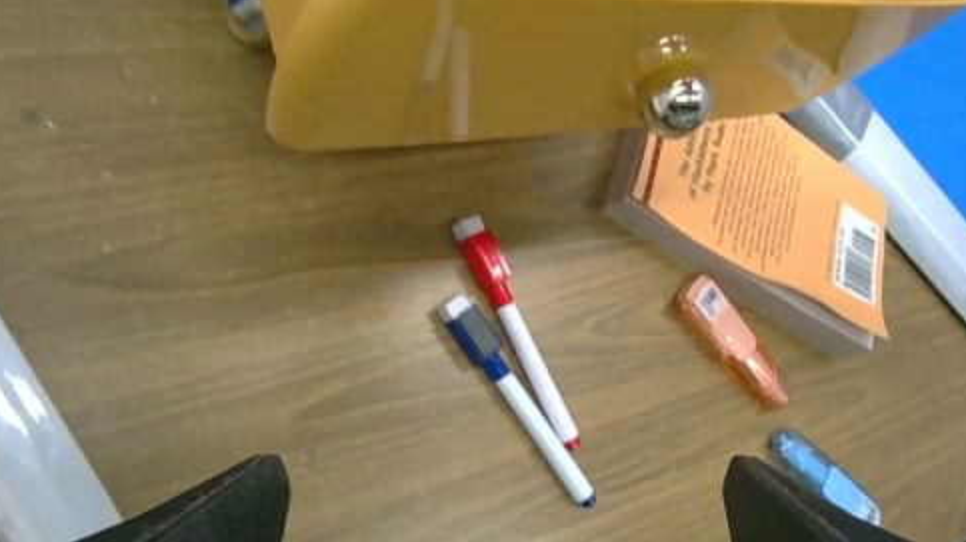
> To have a horizontal scan of the image reach the blue marker @ [801, 457] only after the red-capped marker @ [489, 269], should it begin at the left or right edge?
left
> Does nudging the blue marker @ [801, 457] on its right side, as the camera sees it, move it closer or farther, relative to the red-capped marker @ [489, 269]?
closer
